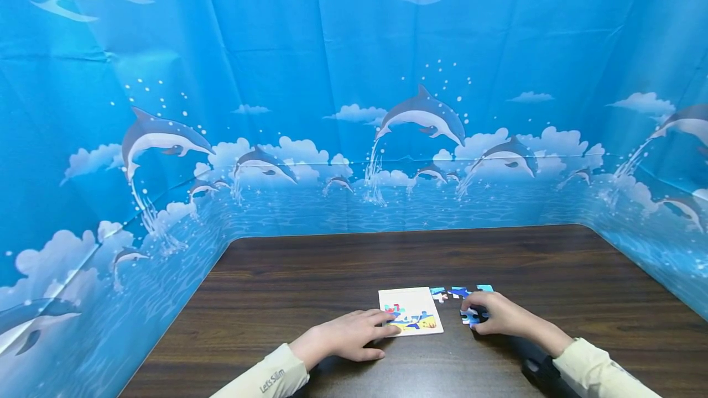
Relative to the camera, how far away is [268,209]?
0.721 m

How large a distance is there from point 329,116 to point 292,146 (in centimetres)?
12.1

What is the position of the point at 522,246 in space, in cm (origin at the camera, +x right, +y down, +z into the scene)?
(39.5, 13.3, 64.5)

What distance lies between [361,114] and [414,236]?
389 millimetres

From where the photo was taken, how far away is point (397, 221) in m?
0.732

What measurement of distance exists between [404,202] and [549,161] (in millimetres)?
350

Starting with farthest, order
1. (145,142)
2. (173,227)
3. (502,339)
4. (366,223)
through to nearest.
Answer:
(366,223) → (173,227) → (145,142) → (502,339)

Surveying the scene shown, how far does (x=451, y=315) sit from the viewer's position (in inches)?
19.79

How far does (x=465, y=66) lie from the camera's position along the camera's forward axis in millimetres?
505

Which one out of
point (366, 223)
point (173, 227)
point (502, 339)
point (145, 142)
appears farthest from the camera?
point (366, 223)

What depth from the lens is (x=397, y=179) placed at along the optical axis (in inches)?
25.88

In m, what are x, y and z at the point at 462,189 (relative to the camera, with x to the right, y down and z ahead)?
(0.254, -0.024, 0.660)

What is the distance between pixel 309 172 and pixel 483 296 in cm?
47.6

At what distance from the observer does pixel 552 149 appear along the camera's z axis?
59.1 cm

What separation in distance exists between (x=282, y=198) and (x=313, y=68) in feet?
1.180

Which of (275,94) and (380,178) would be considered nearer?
(275,94)

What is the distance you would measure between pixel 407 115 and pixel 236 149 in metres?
0.411

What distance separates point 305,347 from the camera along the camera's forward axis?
37.4 centimetres

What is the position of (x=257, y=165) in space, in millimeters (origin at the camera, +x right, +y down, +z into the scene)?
(-260, -91, 649)

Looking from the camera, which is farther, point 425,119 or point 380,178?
point 380,178

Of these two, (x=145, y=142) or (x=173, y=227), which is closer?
(x=145, y=142)

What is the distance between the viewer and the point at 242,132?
604 mm

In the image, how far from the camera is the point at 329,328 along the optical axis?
40.8cm
